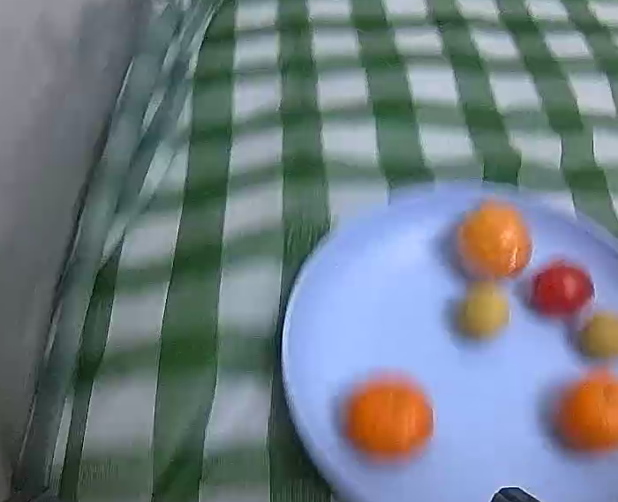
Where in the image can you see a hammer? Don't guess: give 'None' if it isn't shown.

None

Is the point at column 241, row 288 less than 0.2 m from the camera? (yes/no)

No.

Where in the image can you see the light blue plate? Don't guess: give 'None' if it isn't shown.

column 376, row 310

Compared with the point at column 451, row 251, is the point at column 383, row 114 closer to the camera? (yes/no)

No.

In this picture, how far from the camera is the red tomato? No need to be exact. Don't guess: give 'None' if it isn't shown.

0.31 m.

